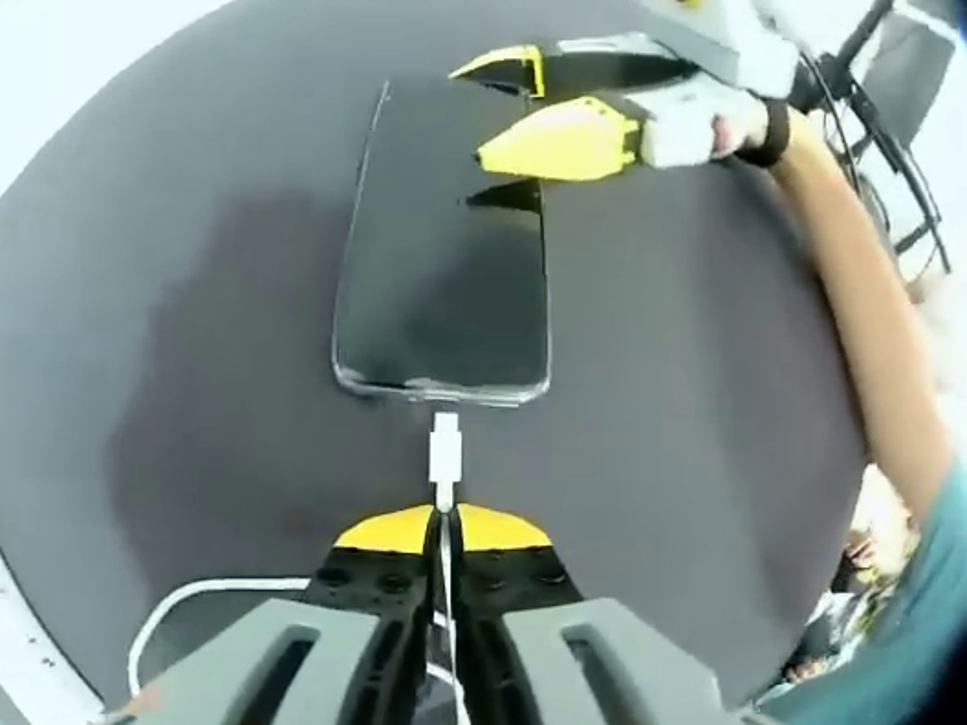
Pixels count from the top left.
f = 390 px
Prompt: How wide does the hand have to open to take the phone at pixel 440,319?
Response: 8.1 cm.

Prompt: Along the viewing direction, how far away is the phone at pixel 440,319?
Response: 14.3 cm.

